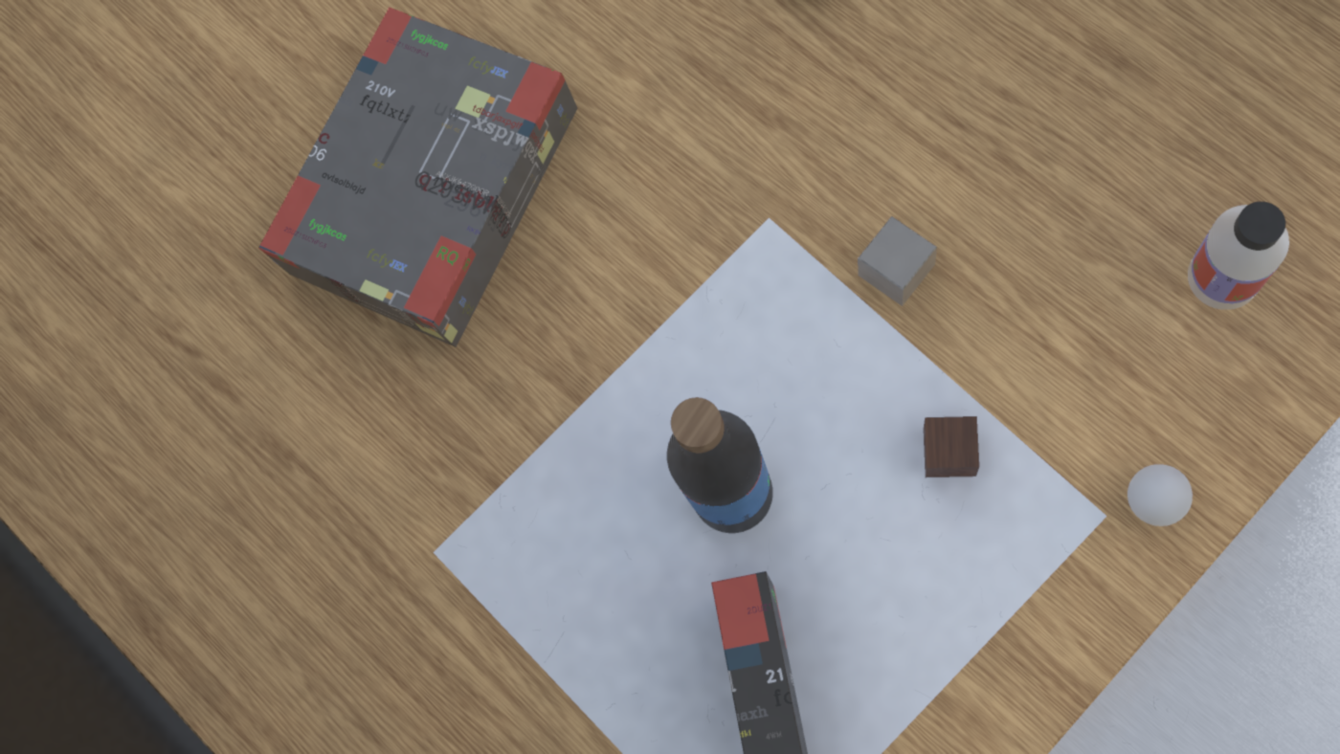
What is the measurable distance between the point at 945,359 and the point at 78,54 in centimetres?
77.3

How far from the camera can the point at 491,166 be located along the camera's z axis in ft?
3.652

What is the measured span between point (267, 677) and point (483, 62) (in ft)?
1.614

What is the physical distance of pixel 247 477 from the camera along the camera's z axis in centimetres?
114.4

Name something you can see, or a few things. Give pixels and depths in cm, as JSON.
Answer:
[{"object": "ball", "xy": [1159, 495], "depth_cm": 100.8}]

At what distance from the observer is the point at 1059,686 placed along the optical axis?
102.5cm

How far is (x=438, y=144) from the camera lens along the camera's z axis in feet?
3.687

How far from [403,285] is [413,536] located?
0.188m

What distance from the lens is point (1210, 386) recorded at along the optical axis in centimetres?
106.4

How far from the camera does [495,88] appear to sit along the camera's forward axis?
1.129 metres

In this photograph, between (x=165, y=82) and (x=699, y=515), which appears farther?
(x=165, y=82)

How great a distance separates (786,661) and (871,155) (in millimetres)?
398

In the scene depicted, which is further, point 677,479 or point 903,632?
point 903,632

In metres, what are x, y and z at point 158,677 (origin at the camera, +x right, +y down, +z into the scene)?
(-0.384, 0.226, 1.112)

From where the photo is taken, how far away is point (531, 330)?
1.144m

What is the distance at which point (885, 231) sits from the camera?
1.083m

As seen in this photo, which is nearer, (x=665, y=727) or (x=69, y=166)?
(x=665, y=727)

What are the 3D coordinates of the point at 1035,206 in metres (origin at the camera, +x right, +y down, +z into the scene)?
(0.275, -0.129, 1.115)
